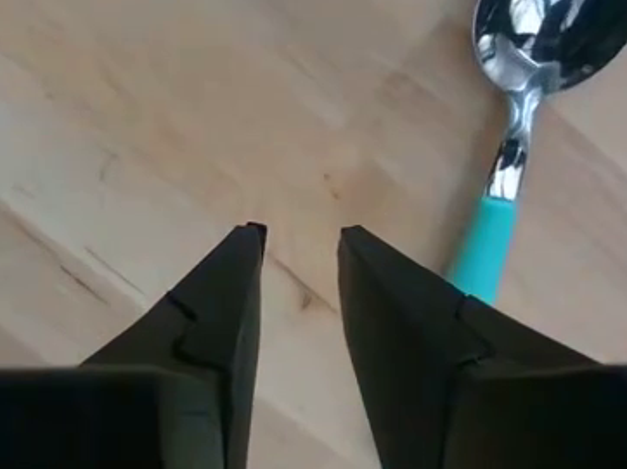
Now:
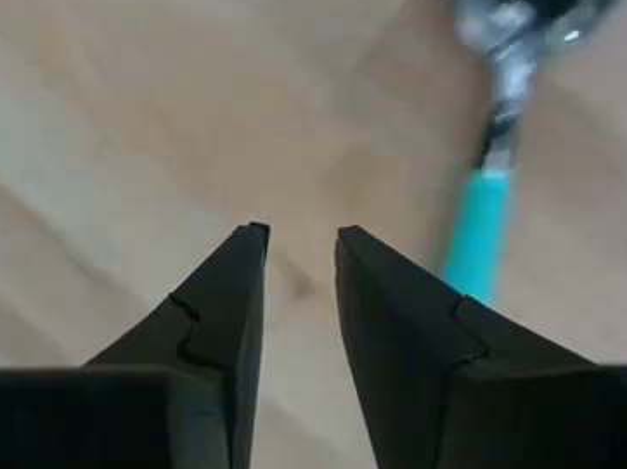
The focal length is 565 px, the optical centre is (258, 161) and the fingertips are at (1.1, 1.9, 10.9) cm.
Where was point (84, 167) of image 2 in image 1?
[80, 177]
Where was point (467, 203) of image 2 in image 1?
[475, 221]
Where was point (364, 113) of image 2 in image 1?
[376, 133]
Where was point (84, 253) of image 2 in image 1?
[77, 261]
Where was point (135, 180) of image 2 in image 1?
[136, 191]
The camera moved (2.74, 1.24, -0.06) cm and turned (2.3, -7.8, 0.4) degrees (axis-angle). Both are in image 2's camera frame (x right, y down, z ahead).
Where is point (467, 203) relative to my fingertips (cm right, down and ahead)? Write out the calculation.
Match in image 1: (475, 221)
Lens distortion: small
Corrected for the turn = (475, 221) rotated by (-2.3, 7.8, -0.4) degrees = (571, 247)
Disparity in x = 571 - 467 = 104 px
Pixels from centre = 571 - 258 = 313 px
Depth = (focal length · move right - pixels from centre · move ahead) / disparity = (565 · 2.74 - 313 · (-0.06)) / 104 = (1548.1 - (-18.78)) / 104 = 1566.88 / 104 = 15.1 cm
Right of the camera = (x - centre x) · depth / focal length = (467 - 258) · 15.1 / 565 = 5.6 cm
Down from the camera = (y - centre y) · depth / focal length = (203 - 161) · 15.1 / 565 = 1.1 cm
From the fingertips = (right, down, depth) - fingertips = (5.6, 1.1, 15.1) - (1.1, 1.9, 10.9) = (4.5, -0.8, 4.2) cm
If I closed now, would that point be between the fingertips? no
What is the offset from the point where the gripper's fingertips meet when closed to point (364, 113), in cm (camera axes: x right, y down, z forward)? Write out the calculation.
Match in image 1: (376, 133)
Lens distortion: small
Corrected for the turn = (376, 133) rotated by (-2.3, 7.8, -0.4) degrees = (459, 154)
Disparity in x = 459 - 364 = 95 px
Pixels from centre = 459 - 258 = 201 px
Depth = (focal length · move right - pixels from centre · move ahead) / disparity = (565 · 2.74 - 201 · (-0.06)) / 95 = (1548.1 - (-12.06)) / 95 = 1560.16 / 95 = 16.4 cm
Right of the camera = (x - centre x) · depth / focal length = (364 - 258) · 16.4 / 565 = 3.1 cm
Down from the camera = (y - centre y) · depth / focal length = (113 - 161) · 16.4 / 565 = -1.4 cm
From the fingertips = (right, down, depth) - fingertips = (3.1, -1.4, 16.4) - (1.1, 1.9, 10.9) = (2.0, -3.3, 5.5) cm
If I closed now, would that point be between the fingertips? no
